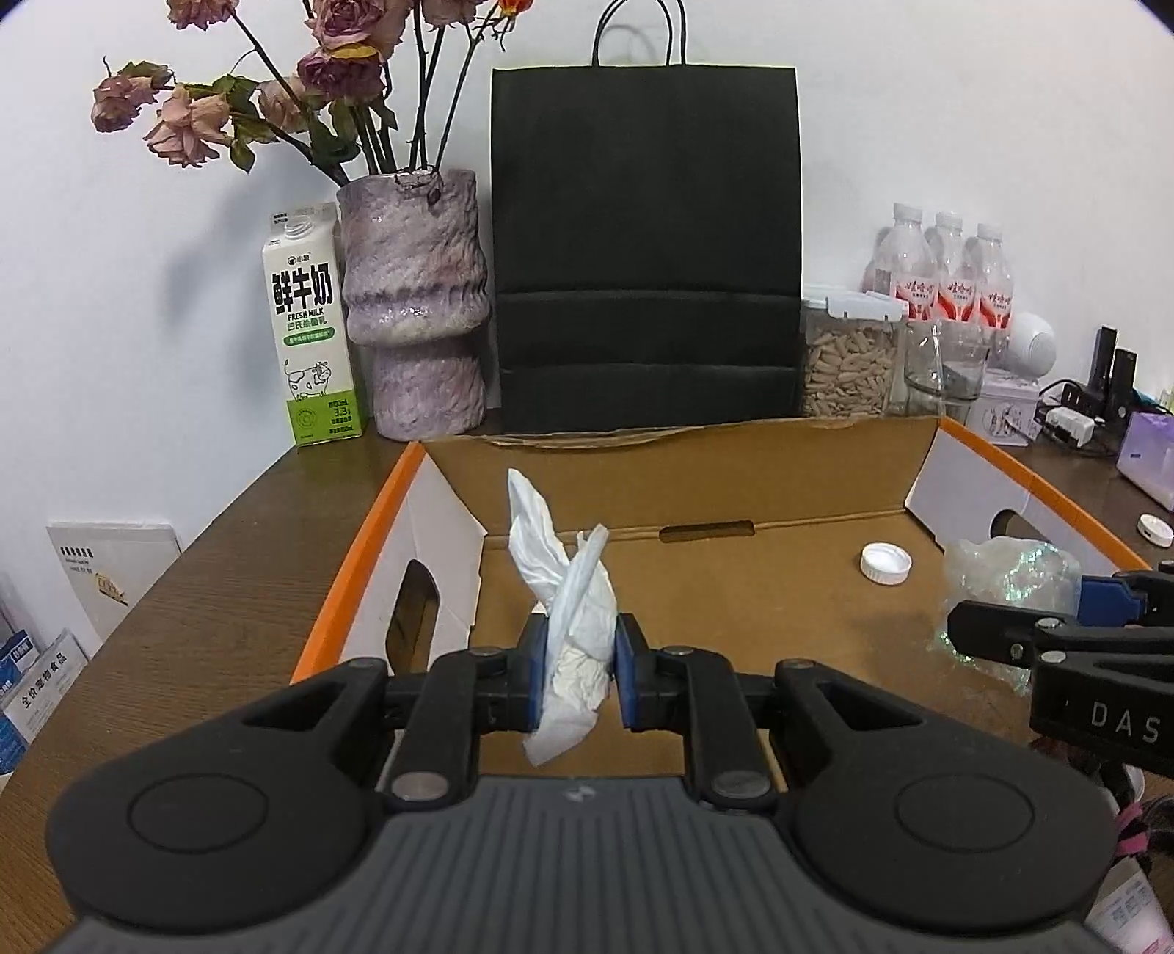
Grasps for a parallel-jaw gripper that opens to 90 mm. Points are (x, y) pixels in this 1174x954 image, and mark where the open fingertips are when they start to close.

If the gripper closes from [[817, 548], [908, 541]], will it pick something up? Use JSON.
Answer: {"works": false, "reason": "misses"}

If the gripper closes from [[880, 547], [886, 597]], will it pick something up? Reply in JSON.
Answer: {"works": false, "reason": "blocked"}

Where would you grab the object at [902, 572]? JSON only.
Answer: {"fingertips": [[842, 558], [923, 582]]}

